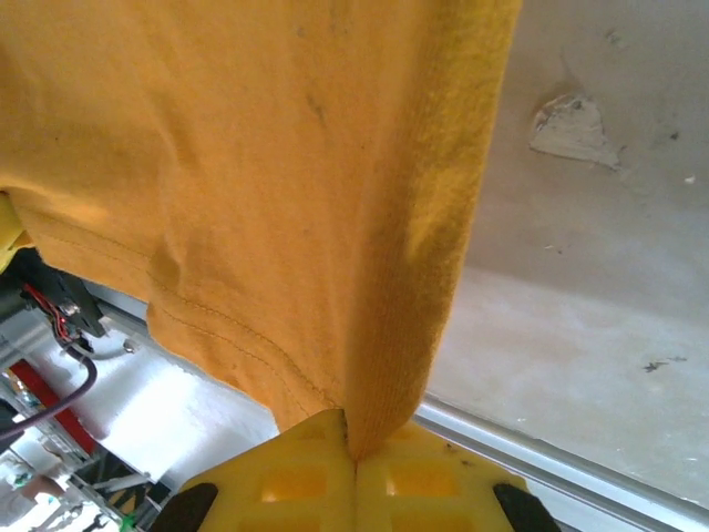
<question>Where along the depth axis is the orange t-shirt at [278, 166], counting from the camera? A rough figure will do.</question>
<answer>Around 11 centimeters.</answer>
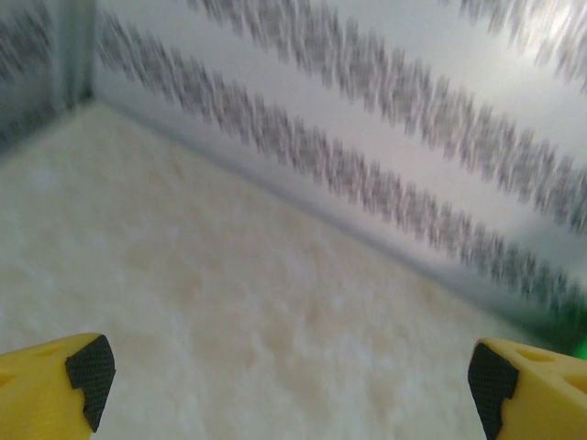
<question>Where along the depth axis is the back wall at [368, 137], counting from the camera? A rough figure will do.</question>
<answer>Around 47 centimeters.</answer>
